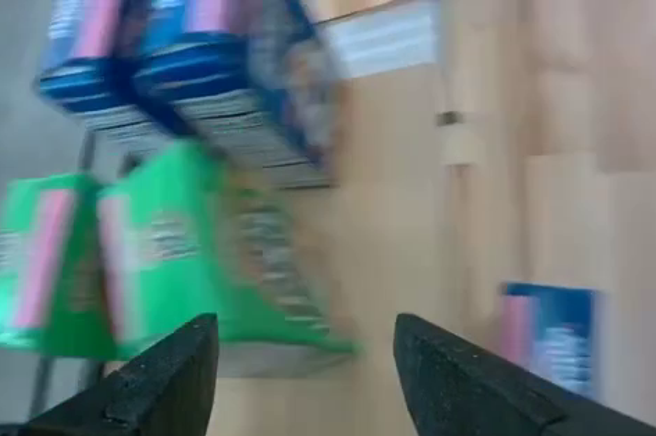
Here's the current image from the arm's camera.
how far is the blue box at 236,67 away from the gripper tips 10.8 cm
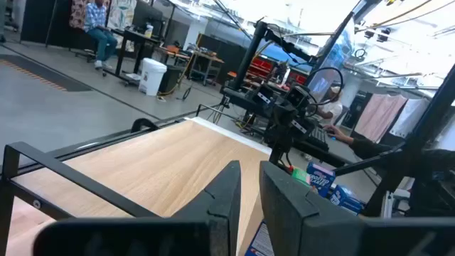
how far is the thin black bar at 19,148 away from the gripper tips 19.3 cm
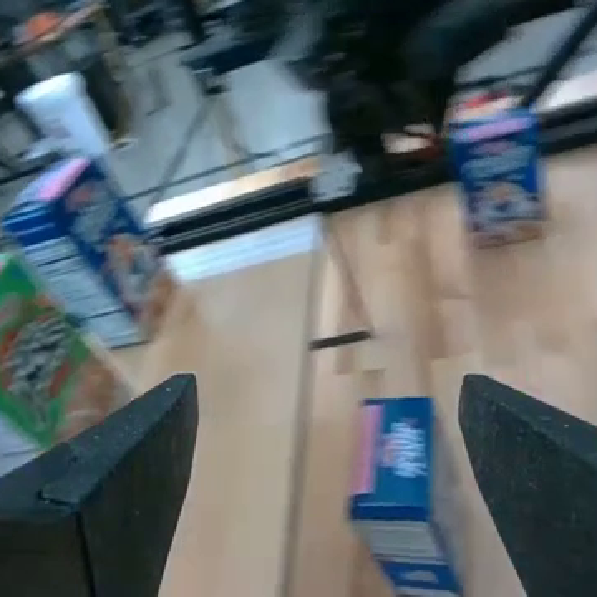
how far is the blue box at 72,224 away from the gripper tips 27.5 cm
